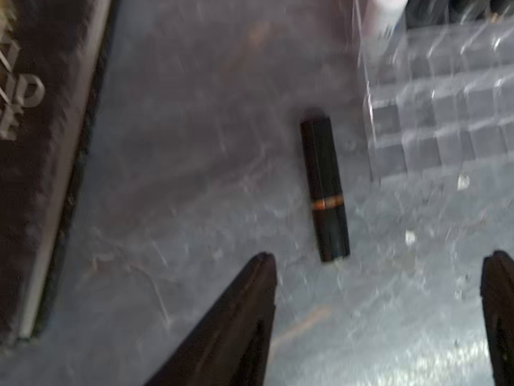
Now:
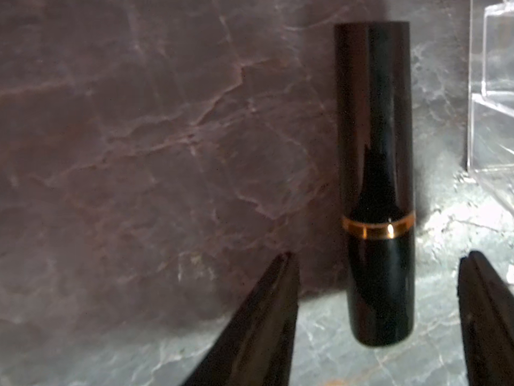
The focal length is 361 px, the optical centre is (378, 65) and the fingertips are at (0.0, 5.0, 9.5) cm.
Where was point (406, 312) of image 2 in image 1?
[344, 243]
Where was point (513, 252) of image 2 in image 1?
[407, 224]
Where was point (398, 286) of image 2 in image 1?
[338, 230]
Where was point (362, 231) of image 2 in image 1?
[317, 206]
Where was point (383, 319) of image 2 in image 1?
[332, 247]
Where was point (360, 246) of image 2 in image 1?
[317, 214]
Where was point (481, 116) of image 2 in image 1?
[374, 154]
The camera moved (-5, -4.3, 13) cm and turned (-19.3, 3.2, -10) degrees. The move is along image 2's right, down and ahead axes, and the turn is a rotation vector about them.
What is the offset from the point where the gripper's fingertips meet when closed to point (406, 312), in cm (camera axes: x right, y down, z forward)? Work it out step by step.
In image 1: (344, 243)
Lens distortion: small
Corrected for the turn = (344, 243) rotated by (19.3, -3.2, 10) degrees = (310, 101)
Disparity in y = 101 - 312 = -211 px
Pixels from centre = 101 - 65 = 36 px
Depth = (focal length · move down - pixels from centre · move ahead) / disparity = (361 · (-4.3) - 36 · 13) / (-211) = (-1552.3 - 468) / (-211) = -2020.3 / (-211) = 9.6 cm
Right of the camera ≈ 0.7 cm
Down from the camera ≈ 6.1 cm
Offset = (right, down, depth) - fingertips = (0.7, 6.1, 9.6) - (0.0, 5.0, 9.5) = (0.7, 1.1, 0.1) cm
Between the fingers? yes
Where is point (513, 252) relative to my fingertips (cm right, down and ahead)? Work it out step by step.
In image 1: (407, 224)
Lens distortion: small
Corrected for the turn = (407, 224) rotated by (19.3, -3.2, 10) degrees = (370, 94)
Disparity in y = 94 - 252 = -158 px
Pixels from centre = 94 - 65 = 29 px
Depth = (focal length · move down - pixels from centre · move ahead) / disparity = (361 · (-4.3) - 29 · 13) / (-158) = (-1552.3 - 377) / (-158) = -1929.3 / (-158) = 12.2 cm
Right of the camera ≈ 4.6 cm
Down from the camera ≈ 5.9 cm
Offset = (right, down, depth) - fingertips = (4.6, 5.9, 12.2) - (0.0, 5.0, 9.5) = (4.6, 0.9, 2.7) cm
Between the fingers? no
